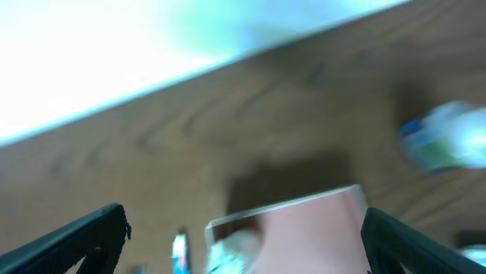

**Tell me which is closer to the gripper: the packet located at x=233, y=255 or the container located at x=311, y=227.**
packet

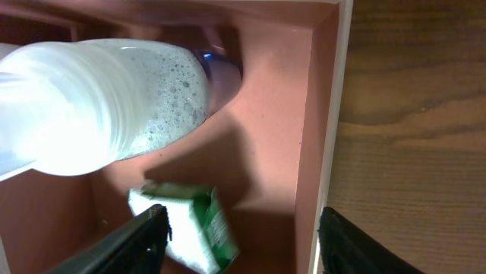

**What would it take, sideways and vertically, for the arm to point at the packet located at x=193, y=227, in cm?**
left by 3.5, down by 6.5

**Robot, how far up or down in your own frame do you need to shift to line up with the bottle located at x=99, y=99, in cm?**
up by 5.1

